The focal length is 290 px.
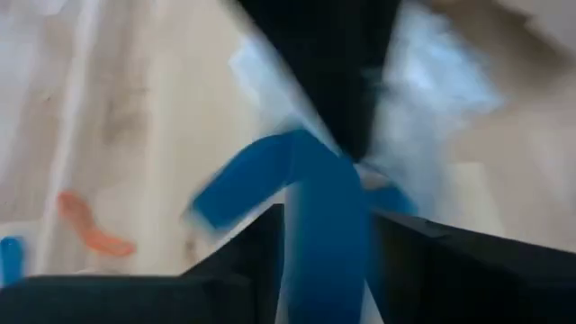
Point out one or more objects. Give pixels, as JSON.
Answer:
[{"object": "blue rubber band", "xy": [317, 211]}]

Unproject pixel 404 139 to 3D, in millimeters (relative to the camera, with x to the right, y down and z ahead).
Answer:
(91, -19, 232)

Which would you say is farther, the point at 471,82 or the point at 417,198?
the point at 471,82

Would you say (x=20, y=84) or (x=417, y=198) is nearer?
(x=417, y=198)

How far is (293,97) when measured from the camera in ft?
0.83

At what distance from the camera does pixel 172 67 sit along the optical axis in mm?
280

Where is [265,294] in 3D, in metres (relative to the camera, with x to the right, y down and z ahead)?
(-0.006, 0.030, 0.066)

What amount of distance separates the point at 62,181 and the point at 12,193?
4.6 cm

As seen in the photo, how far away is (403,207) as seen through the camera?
216mm

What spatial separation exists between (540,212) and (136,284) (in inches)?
10.30

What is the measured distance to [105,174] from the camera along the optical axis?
25.0 cm

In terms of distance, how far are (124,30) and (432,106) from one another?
31.2cm

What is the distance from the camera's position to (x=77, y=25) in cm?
31.2

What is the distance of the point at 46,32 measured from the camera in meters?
0.31

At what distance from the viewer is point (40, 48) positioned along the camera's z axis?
1.005ft

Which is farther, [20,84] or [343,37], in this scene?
[20,84]

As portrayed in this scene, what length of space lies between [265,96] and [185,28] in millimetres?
121

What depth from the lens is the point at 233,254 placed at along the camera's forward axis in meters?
0.07
